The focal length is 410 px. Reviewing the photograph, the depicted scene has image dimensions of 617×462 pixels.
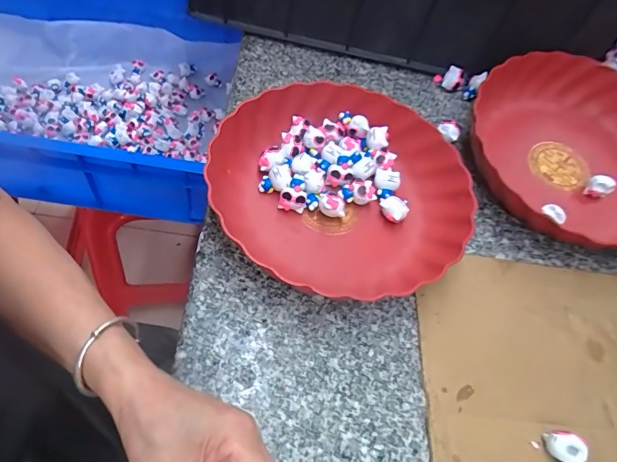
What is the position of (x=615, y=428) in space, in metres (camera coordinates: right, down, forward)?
(0.250, 0.164, 0.359)

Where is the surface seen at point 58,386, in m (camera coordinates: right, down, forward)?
(-0.215, 0.134, 0.326)

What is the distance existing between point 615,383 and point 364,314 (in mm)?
221

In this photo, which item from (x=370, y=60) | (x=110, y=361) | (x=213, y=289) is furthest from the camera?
(x=370, y=60)

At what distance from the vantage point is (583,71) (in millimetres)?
524

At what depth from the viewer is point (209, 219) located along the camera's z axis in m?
0.394

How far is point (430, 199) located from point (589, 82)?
0.832ft

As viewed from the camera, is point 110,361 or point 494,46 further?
point 494,46

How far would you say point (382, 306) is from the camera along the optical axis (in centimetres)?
38.0

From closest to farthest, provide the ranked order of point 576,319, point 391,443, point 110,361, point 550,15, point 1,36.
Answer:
point 110,361 < point 391,443 < point 576,319 < point 550,15 < point 1,36

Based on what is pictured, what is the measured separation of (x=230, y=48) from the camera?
79.5cm

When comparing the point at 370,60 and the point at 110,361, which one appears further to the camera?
the point at 370,60

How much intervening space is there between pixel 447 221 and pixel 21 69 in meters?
0.842

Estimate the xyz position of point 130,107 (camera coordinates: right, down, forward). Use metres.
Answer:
(-0.329, -0.225, 0.746)

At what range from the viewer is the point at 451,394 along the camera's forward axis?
1.130 ft

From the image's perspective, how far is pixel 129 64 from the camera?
83.3 centimetres

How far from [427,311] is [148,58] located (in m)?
0.753

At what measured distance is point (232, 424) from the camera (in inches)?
9.12

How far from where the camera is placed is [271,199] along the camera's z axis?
0.421 m

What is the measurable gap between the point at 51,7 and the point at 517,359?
97.4 centimetres

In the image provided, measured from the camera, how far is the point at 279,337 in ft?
1.134

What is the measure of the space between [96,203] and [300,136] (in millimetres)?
383

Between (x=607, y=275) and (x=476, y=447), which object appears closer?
(x=476, y=447)
